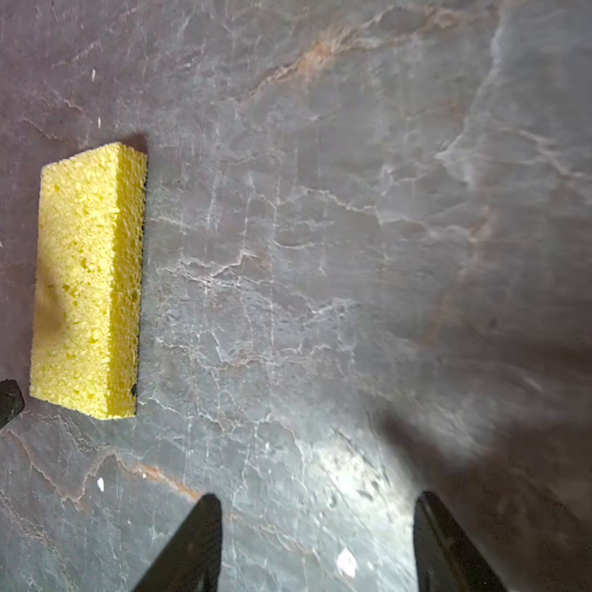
1. How much lateral travel brings the tool tip in line with the yellow sponge near (88, 280)?
(A) 10.4 centimetres to the left (B) 10.4 centimetres to the right
A
2. How far ahead, along the approach direction, is the yellow sponge near (88, 280) from the gripper fingers?
(A) 6.3 centimetres (B) 11.0 centimetres
B
